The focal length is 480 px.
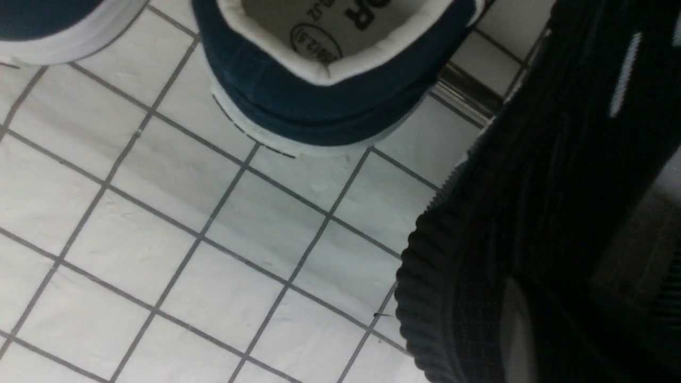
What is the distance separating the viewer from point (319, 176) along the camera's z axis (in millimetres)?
232

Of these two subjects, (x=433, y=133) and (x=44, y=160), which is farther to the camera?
(x=433, y=133)

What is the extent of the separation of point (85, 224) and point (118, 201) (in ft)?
0.06

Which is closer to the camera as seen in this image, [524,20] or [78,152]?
[78,152]

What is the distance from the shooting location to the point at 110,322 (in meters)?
0.22

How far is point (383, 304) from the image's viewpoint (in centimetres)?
24.3

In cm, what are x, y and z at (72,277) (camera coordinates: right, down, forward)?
(-12.1, 3.4, 21.1)

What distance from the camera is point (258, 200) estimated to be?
227 millimetres

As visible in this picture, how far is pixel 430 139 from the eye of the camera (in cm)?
24.3

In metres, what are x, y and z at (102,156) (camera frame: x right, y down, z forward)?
(-0.107, -0.019, 0.209)

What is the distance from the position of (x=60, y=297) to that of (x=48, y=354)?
26mm

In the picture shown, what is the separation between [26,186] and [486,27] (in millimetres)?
230

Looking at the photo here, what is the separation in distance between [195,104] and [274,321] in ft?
0.35

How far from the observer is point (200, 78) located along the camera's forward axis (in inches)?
8.42

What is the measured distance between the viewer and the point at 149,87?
0.21m

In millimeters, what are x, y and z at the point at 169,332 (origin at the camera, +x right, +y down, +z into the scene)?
(-83, 60, 221)

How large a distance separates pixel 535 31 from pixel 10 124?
0.835 ft

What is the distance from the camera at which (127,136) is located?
210 millimetres

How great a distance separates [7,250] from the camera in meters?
0.20

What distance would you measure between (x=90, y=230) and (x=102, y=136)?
41 millimetres
